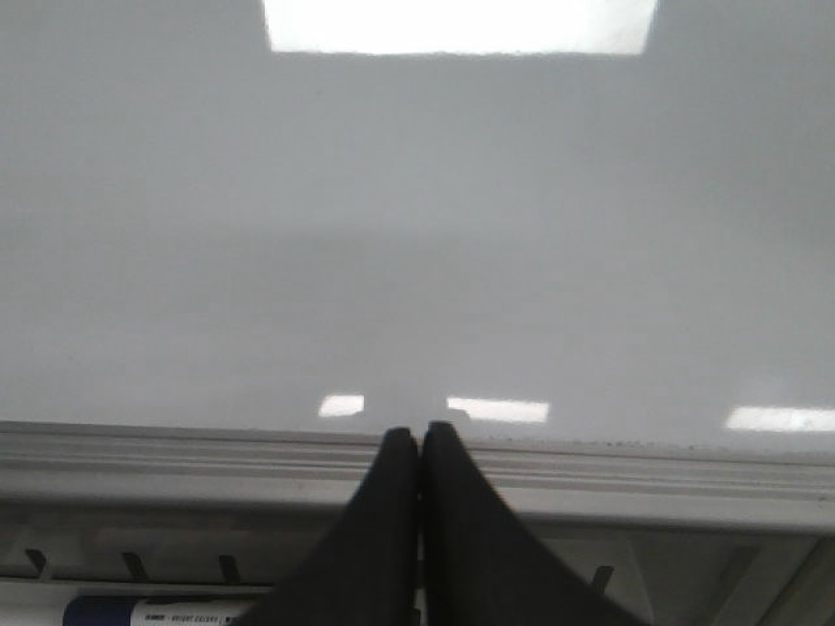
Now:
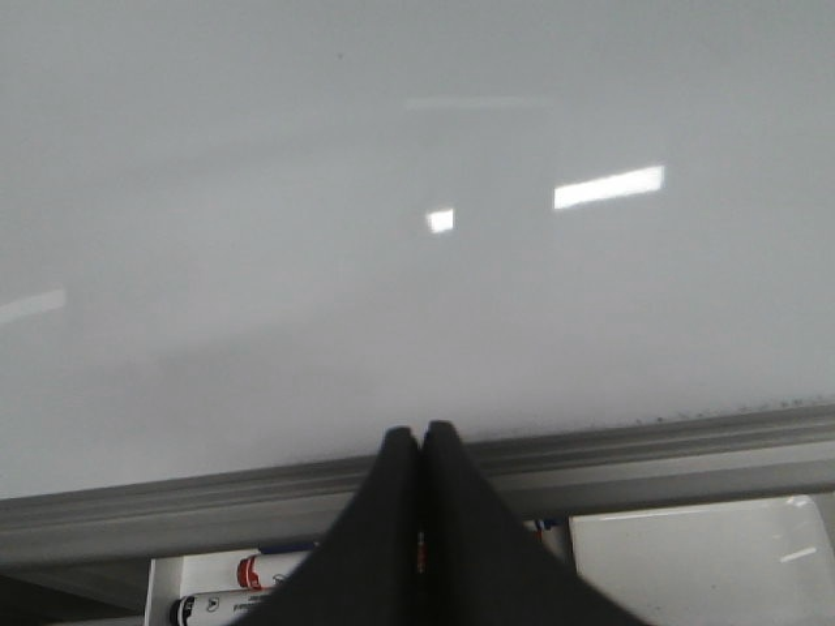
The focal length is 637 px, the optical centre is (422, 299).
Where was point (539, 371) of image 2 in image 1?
[418, 391]
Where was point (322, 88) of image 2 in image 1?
[295, 121]
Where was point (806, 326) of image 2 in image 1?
[635, 395]
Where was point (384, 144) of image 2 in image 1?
[332, 174]
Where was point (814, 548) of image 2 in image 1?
out of view
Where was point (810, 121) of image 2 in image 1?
[648, 236]
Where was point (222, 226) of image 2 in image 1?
[175, 207]
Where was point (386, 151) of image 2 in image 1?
[333, 181]
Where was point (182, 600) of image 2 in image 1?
out of view
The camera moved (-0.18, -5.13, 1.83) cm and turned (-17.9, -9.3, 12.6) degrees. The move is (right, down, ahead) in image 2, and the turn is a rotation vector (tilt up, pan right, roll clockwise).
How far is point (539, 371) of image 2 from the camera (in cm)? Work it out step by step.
In image 1: (418, 391)
Lens distortion: small
Without the rotation = (418, 391) rotated by (17.9, 9.3, -12.6) degrees = (521, 178)
Shift in y = 178 - 371 = -193 px
Pixels from centre = 178 - 299 = -121 px
Depth = (focal length · move down - pixels from centre · move ahead) / shift = (637 · (-5.13) - (-121) · 1.83) / (-193) = (-3267.81 - (-221.43)) / (-193) = -3046.38 / (-193) = 15.8 cm
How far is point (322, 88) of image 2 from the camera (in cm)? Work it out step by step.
In image 1: (295, 121)
Lens distortion: small
Without the rotation = (295, 121) rotated by (17.9, 9.3, -12.6) degrees = (326, -86)
Shift in y = -86 - 88 = -174 px
Pixels from centre = -86 - 299 = -385 px
Depth = (focal length · move down - pixels from centre · move ahead) / shift = (637 · (-5.13) - (-385) · 1.83) / (-174) = (-3267.81 - (-704.55)) / (-174) = -2563.26 / (-174) = 14.7 cm
